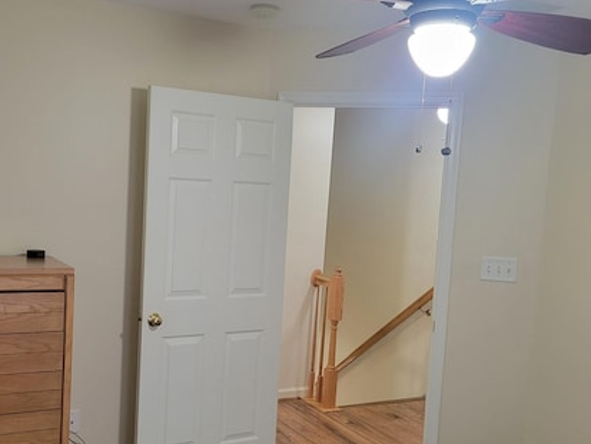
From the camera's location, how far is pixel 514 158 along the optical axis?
306 centimetres

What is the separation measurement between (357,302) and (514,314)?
231 centimetres

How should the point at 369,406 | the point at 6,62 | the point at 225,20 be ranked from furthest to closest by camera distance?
the point at 369,406 → the point at 225,20 → the point at 6,62

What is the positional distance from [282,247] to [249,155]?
507mm

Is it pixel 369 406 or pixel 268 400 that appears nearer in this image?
pixel 268 400

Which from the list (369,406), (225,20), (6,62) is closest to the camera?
(6,62)

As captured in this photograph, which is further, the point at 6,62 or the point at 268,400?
the point at 268,400

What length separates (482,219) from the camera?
3.09 meters

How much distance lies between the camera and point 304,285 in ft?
15.8

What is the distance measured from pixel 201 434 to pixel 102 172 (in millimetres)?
1362

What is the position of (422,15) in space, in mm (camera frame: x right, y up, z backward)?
(332, 545, -1746)

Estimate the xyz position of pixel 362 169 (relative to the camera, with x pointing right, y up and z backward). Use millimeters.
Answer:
(536, 420, -5260)

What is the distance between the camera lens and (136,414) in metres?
2.91

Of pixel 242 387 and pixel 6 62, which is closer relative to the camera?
pixel 6 62

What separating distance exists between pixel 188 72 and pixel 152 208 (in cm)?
72

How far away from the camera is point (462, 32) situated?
5.81 ft

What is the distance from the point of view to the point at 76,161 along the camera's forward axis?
284cm

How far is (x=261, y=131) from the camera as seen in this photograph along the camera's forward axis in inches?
125

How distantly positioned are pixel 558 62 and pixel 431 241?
2.47 m

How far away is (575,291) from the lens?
287 centimetres

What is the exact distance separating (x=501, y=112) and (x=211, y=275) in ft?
5.14

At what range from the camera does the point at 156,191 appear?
288 cm

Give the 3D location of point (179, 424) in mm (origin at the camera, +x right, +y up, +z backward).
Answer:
(-562, -981, -2995)
